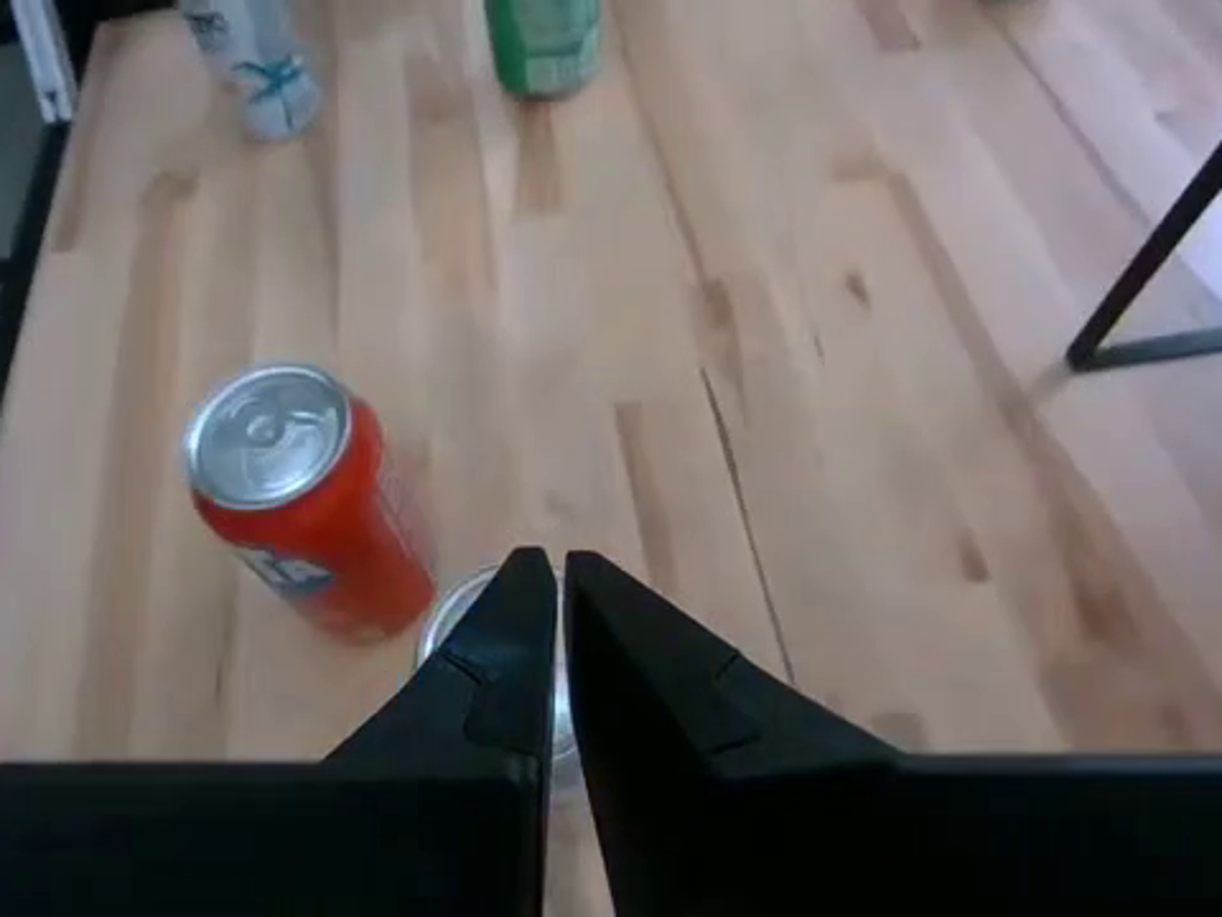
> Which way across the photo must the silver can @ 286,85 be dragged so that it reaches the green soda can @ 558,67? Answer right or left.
right
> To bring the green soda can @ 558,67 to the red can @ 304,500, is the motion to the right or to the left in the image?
left
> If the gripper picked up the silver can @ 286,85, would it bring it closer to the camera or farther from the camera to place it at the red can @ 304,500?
closer
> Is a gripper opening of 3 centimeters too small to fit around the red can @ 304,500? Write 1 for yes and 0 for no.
1
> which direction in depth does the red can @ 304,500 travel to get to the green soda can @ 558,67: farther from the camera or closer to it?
farther
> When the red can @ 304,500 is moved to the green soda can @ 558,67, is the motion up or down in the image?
up
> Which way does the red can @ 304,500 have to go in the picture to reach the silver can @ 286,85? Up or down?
up
